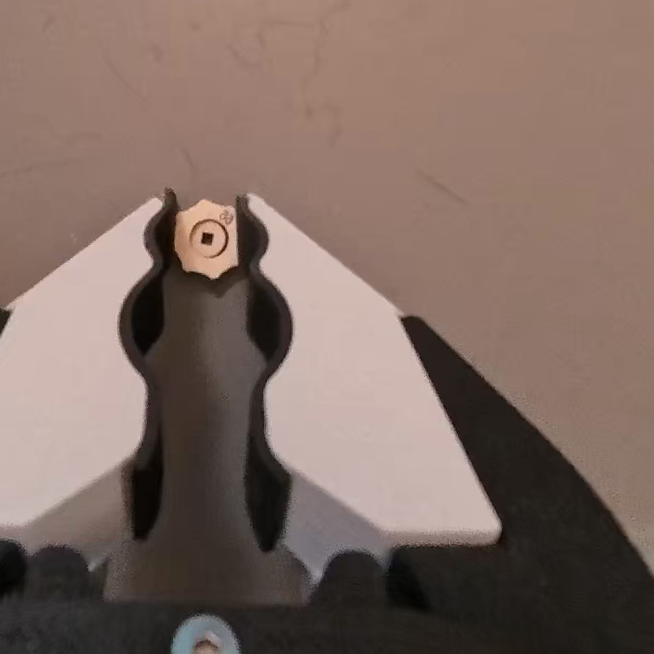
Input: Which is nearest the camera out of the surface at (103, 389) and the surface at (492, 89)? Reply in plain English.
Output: The surface at (103, 389).
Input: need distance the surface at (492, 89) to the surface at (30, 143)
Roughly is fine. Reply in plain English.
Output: Just about 0.12 meters.
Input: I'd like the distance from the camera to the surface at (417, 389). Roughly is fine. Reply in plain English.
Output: The depth is 0.09 meters.
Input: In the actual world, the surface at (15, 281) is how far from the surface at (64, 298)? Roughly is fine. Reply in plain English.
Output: Best guess: 0.07 meters.
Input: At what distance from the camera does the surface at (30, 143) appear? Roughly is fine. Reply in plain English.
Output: Maybe 0.14 meters.
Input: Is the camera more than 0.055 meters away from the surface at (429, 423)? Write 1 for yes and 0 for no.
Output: 1
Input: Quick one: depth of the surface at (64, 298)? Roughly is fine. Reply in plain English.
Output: Estimated at 0.09 meters.
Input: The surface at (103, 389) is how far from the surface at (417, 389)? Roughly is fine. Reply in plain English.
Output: About 0.04 meters, straight-line.
